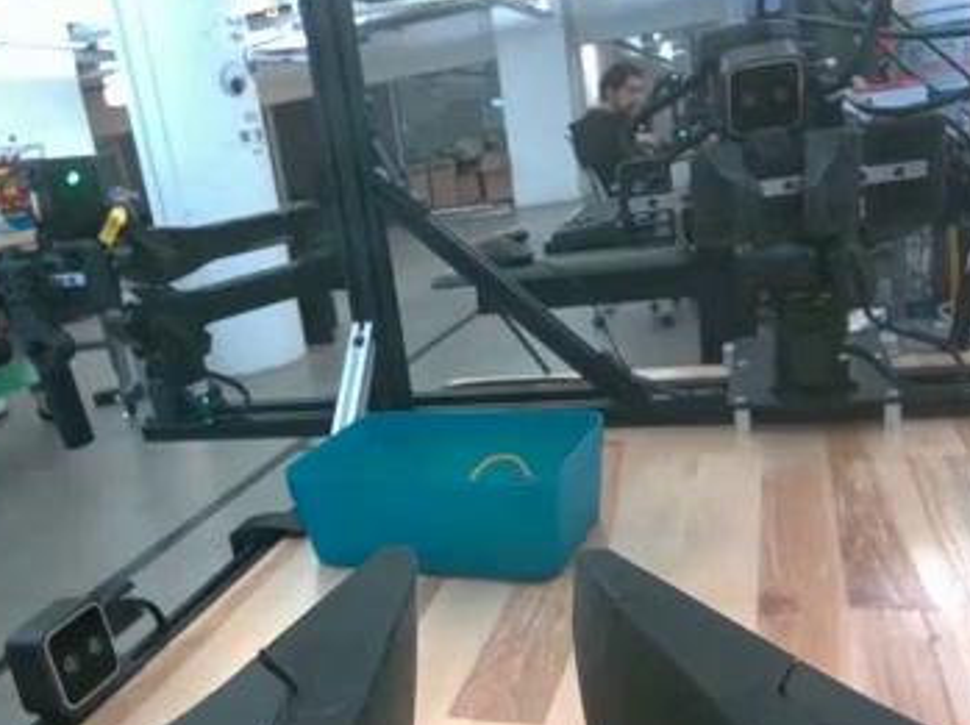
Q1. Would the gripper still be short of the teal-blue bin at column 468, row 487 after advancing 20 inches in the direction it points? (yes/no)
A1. no

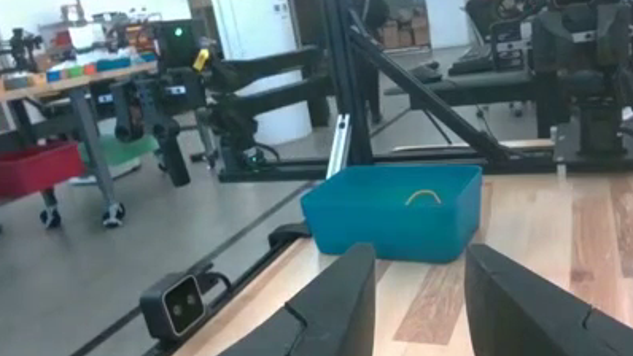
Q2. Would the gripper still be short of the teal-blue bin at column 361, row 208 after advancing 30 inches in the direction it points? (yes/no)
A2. no

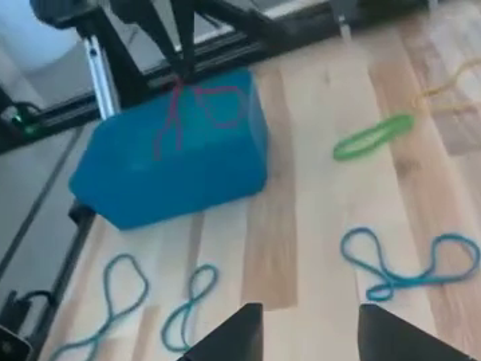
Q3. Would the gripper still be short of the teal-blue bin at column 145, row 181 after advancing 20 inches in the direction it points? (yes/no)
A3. no

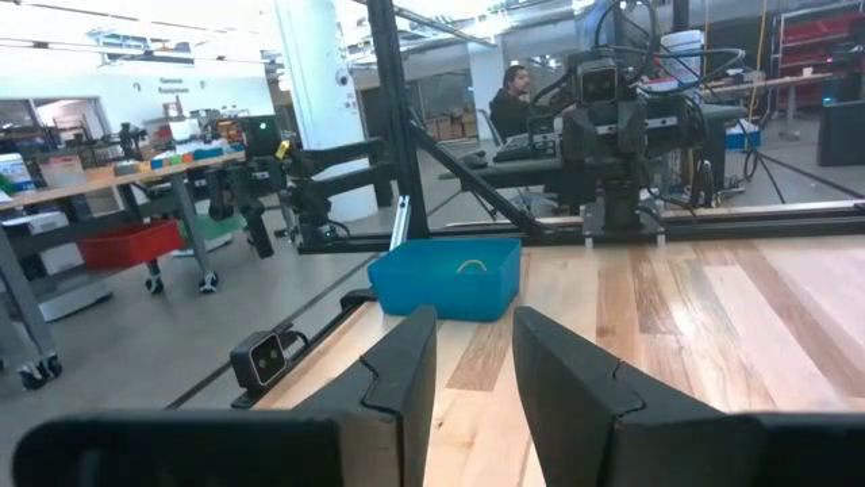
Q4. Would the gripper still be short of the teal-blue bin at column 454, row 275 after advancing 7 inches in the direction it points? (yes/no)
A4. yes

